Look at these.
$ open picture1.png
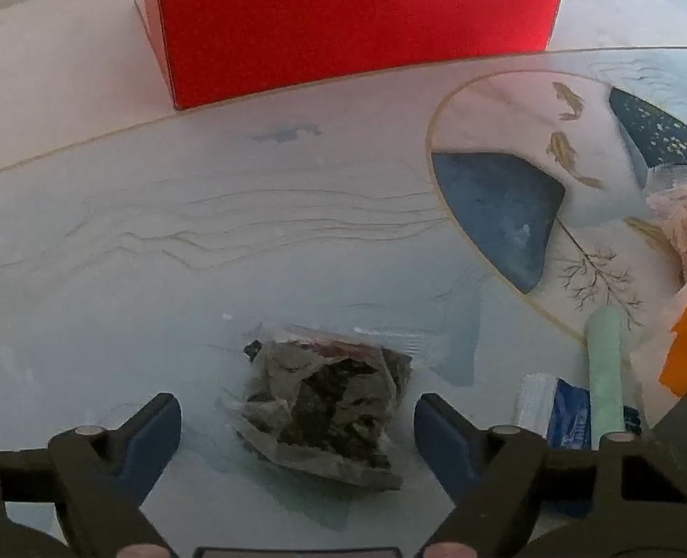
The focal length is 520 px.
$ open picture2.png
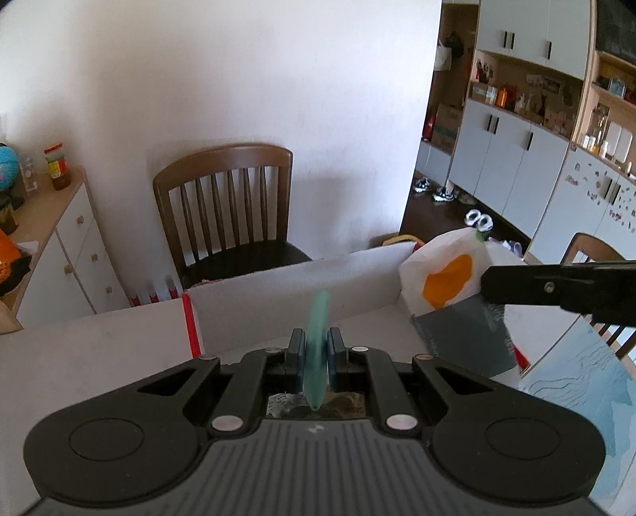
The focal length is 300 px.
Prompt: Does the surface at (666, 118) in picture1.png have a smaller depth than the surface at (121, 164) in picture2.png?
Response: Yes.

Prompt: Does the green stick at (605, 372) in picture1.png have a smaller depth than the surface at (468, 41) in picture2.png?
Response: Yes.

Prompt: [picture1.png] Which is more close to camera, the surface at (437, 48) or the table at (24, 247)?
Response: table at (24, 247)

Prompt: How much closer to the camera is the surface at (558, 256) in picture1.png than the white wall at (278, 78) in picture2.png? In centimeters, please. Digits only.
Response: 57.0

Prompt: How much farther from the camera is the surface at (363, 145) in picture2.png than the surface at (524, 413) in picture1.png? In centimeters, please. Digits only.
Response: 89.2

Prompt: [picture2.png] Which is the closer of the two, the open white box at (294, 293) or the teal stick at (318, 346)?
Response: teal stick

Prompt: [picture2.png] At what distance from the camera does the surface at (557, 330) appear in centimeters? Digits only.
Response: 38.7

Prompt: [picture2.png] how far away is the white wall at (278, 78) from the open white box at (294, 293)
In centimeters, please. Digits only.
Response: 77.4

